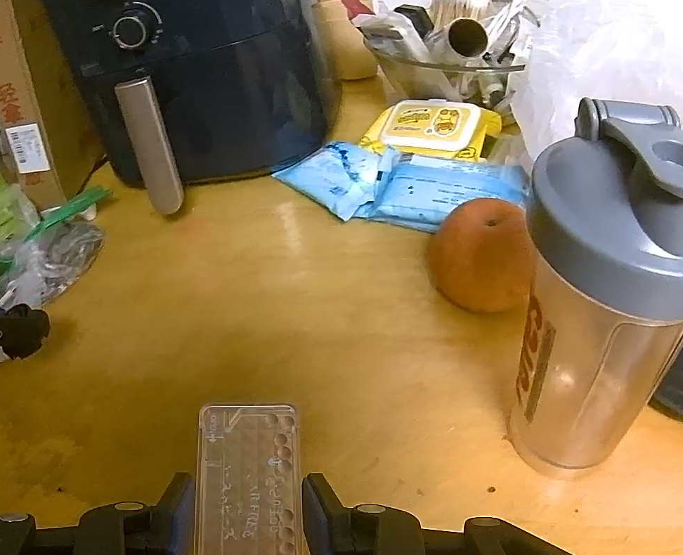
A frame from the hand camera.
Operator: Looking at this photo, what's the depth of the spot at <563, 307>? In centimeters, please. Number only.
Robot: 19.7
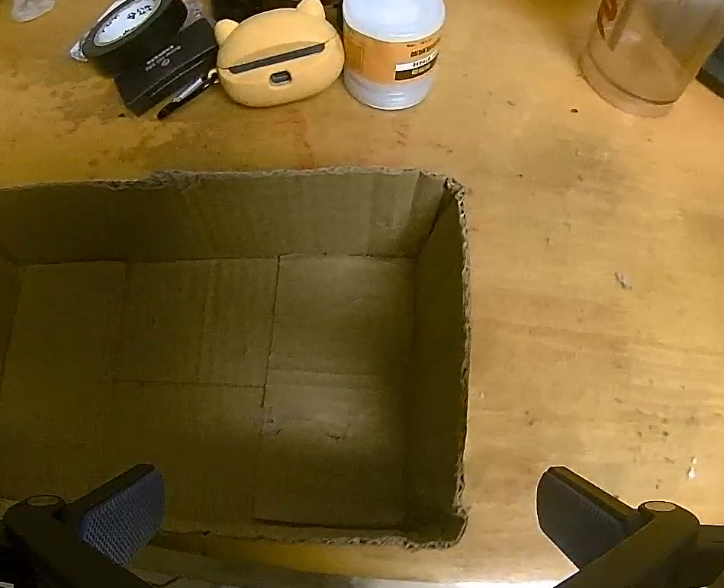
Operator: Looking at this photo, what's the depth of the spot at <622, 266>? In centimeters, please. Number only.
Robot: 29.1
